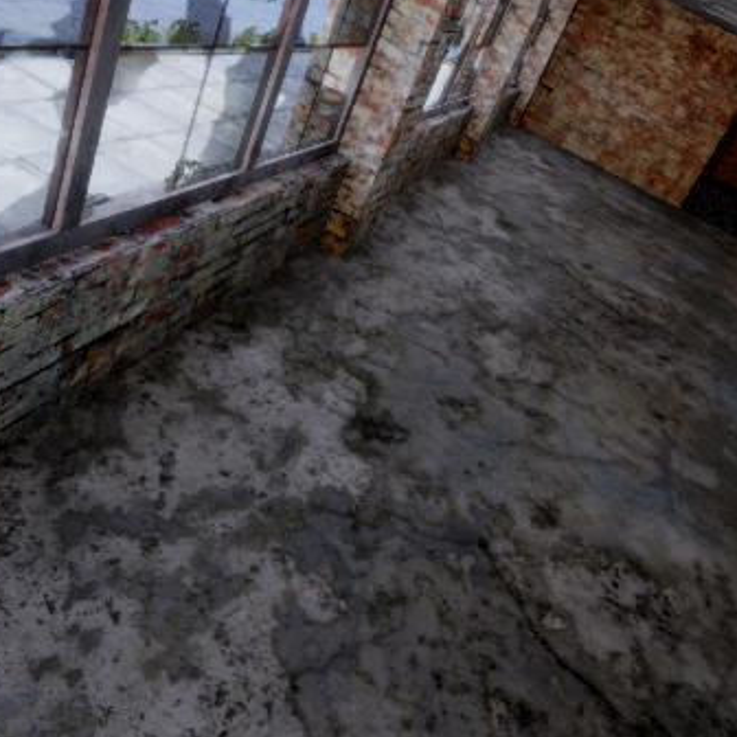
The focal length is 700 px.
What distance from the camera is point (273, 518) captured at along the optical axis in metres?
3.02

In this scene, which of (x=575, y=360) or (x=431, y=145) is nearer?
(x=575, y=360)

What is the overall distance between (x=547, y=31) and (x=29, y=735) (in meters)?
12.8

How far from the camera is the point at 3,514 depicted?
2664 millimetres

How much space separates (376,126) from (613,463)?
2747 millimetres

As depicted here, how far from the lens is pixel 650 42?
39.1 ft

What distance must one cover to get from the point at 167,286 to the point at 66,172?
0.89m

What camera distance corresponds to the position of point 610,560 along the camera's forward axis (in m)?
3.51

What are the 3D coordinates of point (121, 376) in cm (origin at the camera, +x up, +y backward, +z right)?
(-2, -342, -107)

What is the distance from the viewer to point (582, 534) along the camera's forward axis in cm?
361

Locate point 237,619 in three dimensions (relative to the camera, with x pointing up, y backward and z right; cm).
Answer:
(-85, -261, -42)

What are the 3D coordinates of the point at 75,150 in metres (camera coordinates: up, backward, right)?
(0.73, -2.48, -0.94)

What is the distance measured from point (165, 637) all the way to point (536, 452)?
2300 millimetres

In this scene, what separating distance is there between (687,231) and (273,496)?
1059 cm

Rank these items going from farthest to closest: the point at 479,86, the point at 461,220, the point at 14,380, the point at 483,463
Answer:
the point at 479,86 > the point at 461,220 > the point at 483,463 > the point at 14,380

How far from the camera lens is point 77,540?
8.75ft

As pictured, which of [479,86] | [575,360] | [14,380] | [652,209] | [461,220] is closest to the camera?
[14,380]

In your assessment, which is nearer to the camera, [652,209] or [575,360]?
[575,360]

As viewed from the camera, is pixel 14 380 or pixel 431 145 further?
pixel 431 145

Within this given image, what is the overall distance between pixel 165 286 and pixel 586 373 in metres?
3.18

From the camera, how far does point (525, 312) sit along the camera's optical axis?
572 cm

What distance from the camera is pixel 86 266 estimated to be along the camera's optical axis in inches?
107

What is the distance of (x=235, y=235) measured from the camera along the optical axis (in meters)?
3.77
